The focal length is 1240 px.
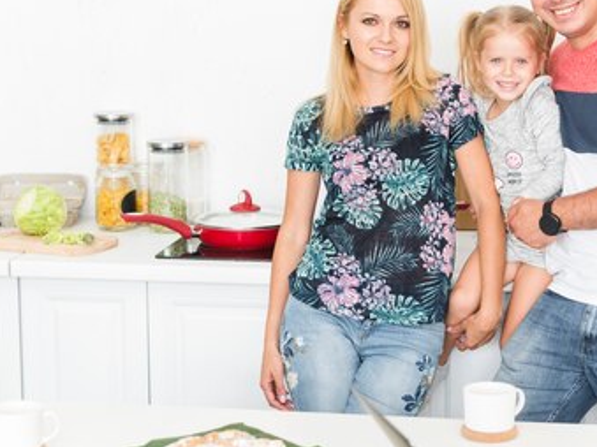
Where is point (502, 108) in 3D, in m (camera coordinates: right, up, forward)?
(0.40, 0.22, 2.37)

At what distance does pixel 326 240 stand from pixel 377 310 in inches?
6.7

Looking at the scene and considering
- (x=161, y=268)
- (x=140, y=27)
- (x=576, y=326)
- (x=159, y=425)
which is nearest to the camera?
(x=159, y=425)

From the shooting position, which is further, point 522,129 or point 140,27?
point 140,27

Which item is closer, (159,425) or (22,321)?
(159,425)

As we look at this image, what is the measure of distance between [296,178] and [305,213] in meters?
0.07

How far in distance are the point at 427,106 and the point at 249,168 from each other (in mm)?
957

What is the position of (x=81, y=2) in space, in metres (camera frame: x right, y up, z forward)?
(-0.55, 0.57, 3.18)

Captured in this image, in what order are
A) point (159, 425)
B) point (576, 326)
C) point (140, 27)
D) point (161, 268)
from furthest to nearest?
point (140, 27) → point (161, 268) → point (576, 326) → point (159, 425)

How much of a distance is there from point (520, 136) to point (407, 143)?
0.77 feet

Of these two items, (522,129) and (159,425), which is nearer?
(159,425)

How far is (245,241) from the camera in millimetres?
2755

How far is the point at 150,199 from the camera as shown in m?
3.11

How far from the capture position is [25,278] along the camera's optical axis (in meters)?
2.80

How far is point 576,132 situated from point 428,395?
0.67 metres

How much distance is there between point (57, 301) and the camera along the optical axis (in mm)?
2798

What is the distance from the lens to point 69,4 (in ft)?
10.4

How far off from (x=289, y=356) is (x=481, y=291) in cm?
38

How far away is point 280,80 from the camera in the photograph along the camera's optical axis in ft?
10.2

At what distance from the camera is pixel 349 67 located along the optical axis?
232 centimetres

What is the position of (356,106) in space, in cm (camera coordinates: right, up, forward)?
(11, 22, 232)

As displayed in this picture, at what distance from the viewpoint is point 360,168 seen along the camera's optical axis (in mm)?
2296

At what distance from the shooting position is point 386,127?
2290 mm
